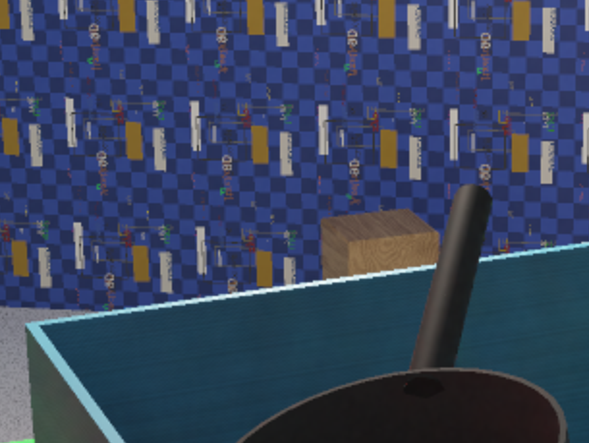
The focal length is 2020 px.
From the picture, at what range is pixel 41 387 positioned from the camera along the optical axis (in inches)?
43.72

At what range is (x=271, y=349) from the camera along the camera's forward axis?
1.181m

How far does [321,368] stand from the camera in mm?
1196

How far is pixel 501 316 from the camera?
48.38 inches
